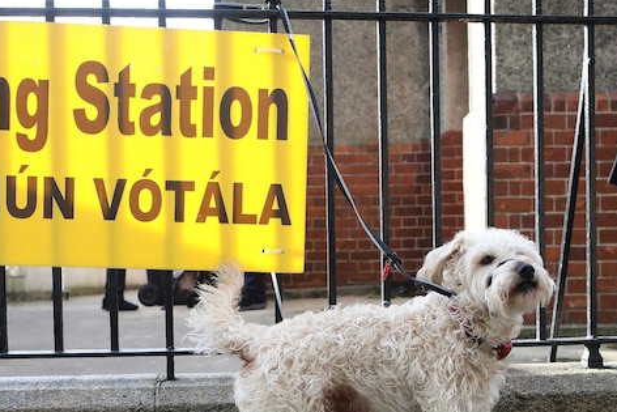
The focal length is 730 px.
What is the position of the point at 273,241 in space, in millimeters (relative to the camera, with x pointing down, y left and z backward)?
(148, 145, -3026)

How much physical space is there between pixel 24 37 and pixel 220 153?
896 mm

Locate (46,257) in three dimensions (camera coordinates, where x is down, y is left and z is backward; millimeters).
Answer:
(206, 1052, -2910)

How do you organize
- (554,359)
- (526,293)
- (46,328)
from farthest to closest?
(46,328), (554,359), (526,293)

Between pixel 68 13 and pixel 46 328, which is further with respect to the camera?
pixel 46 328

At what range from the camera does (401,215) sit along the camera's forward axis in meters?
8.10

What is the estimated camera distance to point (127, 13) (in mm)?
2965

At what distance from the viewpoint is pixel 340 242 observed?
315 inches

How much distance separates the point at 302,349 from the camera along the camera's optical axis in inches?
96.0

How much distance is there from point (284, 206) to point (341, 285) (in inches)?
201

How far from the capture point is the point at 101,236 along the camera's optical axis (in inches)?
116

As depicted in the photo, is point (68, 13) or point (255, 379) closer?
point (255, 379)

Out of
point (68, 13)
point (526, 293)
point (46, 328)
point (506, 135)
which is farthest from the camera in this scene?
point (46, 328)

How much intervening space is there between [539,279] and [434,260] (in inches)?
14.5

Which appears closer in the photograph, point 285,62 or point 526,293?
point 526,293

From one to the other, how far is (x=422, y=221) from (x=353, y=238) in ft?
2.62

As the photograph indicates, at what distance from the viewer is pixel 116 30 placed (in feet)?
9.72

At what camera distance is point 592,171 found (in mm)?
3284

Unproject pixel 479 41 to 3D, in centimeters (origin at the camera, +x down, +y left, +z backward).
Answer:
(-131, -136, -592)

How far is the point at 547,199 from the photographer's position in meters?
5.39

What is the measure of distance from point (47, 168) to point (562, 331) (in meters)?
4.00

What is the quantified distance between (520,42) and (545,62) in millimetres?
233

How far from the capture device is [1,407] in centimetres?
277
